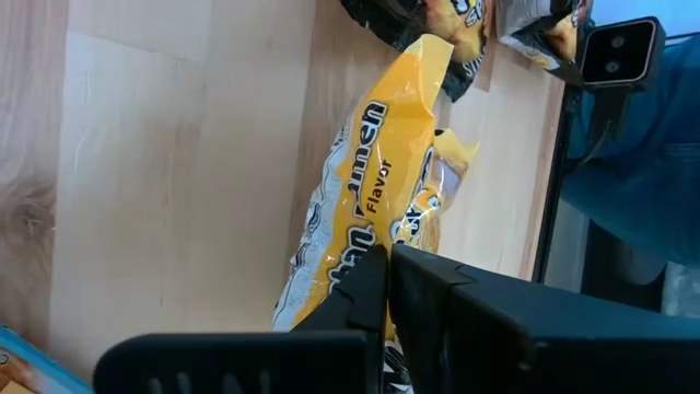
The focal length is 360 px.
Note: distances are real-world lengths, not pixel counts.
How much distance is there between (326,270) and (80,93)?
0.10 metres

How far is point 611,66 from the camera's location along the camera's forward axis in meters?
0.27

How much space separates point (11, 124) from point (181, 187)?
5.2 centimetres

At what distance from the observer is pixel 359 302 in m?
0.07

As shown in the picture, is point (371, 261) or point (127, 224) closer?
point (371, 261)

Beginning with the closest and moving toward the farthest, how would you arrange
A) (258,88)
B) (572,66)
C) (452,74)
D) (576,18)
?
1. (258,88)
2. (452,74)
3. (576,18)
4. (572,66)

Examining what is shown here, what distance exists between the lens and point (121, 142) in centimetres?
12.6

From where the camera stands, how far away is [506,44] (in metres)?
0.22

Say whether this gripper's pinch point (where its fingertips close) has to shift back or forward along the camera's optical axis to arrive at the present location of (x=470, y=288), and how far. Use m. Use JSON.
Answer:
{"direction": "back", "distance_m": 0.048}

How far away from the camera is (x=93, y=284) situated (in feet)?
0.42

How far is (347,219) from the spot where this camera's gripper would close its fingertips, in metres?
0.02

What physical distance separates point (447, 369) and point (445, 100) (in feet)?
0.60

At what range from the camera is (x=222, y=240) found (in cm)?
15.1

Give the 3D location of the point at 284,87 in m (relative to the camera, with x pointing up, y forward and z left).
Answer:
(0.051, 0.158, 0.031)

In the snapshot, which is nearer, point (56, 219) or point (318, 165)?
point (56, 219)

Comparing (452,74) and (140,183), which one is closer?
(140,183)

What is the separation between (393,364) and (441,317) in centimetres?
4.1

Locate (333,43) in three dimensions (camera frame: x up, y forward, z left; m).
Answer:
(0.075, 0.168, 0.010)

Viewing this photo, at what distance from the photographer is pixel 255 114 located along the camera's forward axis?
0.498 ft

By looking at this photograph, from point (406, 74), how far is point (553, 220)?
26.5cm

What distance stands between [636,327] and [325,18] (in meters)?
0.17

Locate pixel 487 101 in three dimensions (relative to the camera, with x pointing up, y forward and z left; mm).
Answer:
(67, 238, -90)

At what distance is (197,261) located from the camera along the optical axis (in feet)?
0.48

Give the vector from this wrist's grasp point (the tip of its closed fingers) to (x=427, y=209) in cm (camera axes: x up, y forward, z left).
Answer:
(1.6, 1.4, -1.5)

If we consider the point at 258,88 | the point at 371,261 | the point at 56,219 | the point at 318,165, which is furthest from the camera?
the point at 318,165

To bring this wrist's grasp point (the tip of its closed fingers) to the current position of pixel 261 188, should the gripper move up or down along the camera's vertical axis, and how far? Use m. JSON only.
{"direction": "up", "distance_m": 0.024}

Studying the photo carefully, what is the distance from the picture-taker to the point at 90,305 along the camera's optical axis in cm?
12.7
